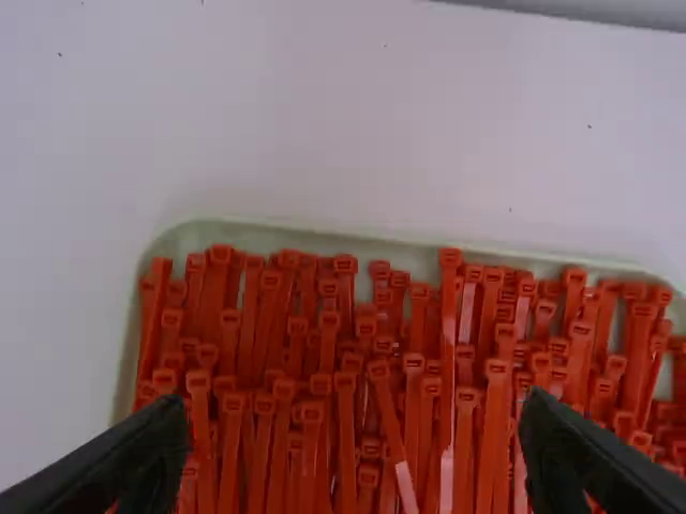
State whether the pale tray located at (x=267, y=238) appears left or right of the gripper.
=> Left, judging by the image.
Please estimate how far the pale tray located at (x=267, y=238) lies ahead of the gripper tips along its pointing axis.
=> 11.0 centimetres forward.
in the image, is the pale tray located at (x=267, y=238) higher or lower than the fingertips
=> The pale tray located at (x=267, y=238) is higher in the image.
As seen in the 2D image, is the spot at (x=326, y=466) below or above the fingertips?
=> In the 2D image, the spot at (x=326, y=466) is below the fingertips.
